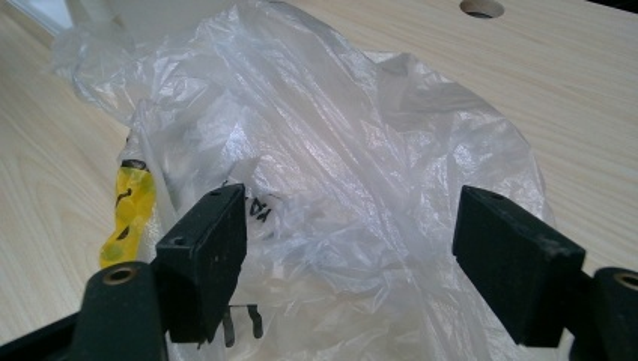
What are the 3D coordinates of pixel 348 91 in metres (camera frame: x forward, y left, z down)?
(0.208, -0.019, -0.058)

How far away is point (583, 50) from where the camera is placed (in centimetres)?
32.1

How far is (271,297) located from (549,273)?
0.140 meters

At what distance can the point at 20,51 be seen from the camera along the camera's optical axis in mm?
357

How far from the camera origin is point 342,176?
196 millimetres

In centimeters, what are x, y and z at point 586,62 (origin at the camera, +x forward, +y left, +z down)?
(30.9, -25.6, -11.4)

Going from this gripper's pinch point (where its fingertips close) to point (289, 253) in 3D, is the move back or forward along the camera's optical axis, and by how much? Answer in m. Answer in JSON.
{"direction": "forward", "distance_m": 0.070}

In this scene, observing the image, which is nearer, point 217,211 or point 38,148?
point 217,211

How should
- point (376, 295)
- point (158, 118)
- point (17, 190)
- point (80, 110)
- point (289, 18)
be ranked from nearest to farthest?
point (376, 295) < point (158, 118) < point (289, 18) < point (17, 190) < point (80, 110)

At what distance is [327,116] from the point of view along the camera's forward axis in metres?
0.204

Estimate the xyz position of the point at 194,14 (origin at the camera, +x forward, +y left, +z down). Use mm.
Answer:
(339, 128, -175)

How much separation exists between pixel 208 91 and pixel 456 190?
168mm

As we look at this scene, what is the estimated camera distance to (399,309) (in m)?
0.172

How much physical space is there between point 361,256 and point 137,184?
0.485 feet

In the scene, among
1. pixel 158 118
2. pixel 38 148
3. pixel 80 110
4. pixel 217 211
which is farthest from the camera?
pixel 80 110

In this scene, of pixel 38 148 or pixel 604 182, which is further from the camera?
pixel 38 148

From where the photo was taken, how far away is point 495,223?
0.268ft

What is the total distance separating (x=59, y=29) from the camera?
371mm

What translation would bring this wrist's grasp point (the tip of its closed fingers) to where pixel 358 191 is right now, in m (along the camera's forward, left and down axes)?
(0.083, -0.016, -0.002)

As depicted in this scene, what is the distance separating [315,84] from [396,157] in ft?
0.227

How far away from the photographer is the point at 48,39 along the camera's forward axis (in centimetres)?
36.9

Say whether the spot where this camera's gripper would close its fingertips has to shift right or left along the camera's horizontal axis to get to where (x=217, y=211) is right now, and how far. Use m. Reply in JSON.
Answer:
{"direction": "left", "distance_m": 0.034}

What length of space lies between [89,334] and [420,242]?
6.44 inches

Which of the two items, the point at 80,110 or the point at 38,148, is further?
the point at 80,110

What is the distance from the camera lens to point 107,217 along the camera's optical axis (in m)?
0.230

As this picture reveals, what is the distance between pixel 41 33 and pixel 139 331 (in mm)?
480

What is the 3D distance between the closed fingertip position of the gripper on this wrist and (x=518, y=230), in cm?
5.3
